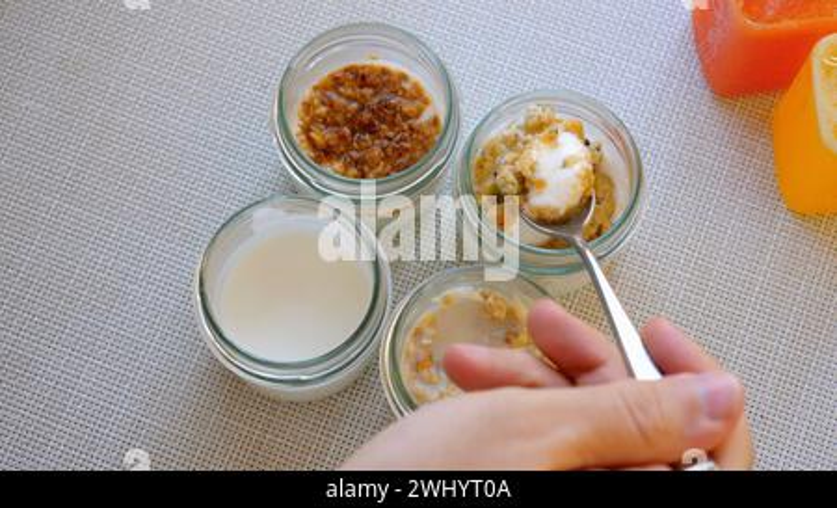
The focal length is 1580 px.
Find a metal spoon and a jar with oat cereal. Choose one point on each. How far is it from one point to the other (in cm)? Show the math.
Metal spoon: at (611, 306), depth ≈ 61.7 cm
Jar with oat cereal: at (449, 326), depth ≈ 66.7 cm
Difference in the image plane ≈ 6.3 cm
Depth difference = 66.7 − 61.7 = 5.0 cm
Distance = √(difference in the image plane² + depth difference²) = √(6.3² + 5.0²) = 8.0 cm
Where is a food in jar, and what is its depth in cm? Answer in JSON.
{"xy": [367, 121], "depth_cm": 67.2}
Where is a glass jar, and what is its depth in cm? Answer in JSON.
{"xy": [296, 371], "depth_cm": 63.3}
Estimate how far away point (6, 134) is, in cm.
70.9
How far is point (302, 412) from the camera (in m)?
0.670
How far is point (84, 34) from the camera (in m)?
0.726
